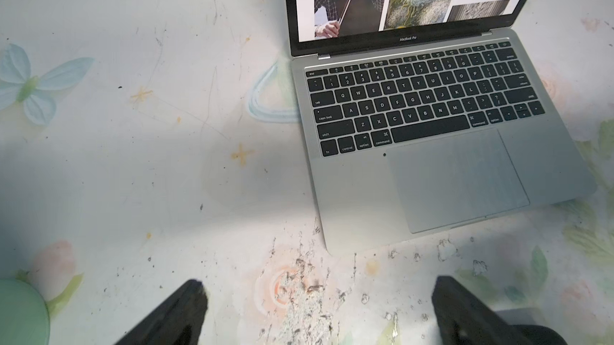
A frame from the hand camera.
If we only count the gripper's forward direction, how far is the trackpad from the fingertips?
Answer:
15 cm
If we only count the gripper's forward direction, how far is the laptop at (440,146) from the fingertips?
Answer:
18 cm
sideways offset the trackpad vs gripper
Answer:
15 cm right
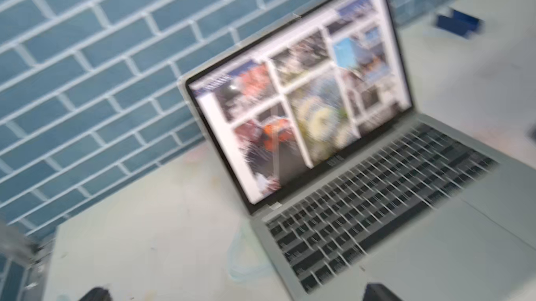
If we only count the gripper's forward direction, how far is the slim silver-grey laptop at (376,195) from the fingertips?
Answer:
22 cm
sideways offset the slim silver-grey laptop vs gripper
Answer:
18 cm right
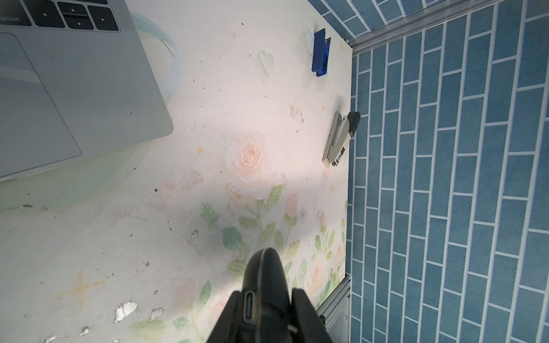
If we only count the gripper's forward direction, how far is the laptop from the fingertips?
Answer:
12 cm
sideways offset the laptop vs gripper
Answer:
16 cm left
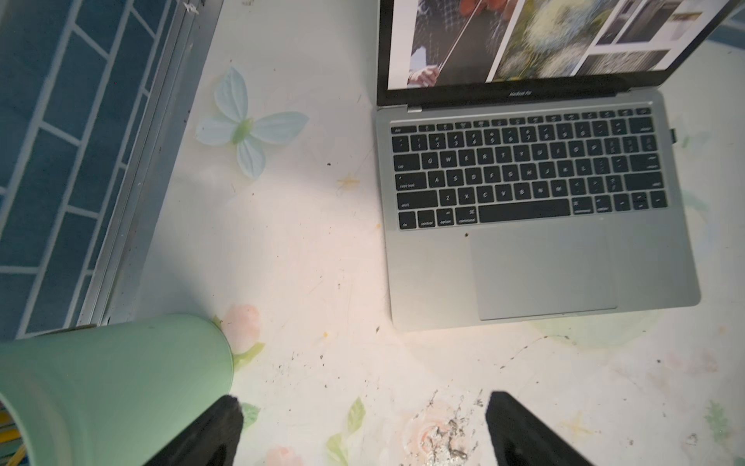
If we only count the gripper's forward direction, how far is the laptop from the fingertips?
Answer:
19 cm
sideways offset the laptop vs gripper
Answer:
17 cm right
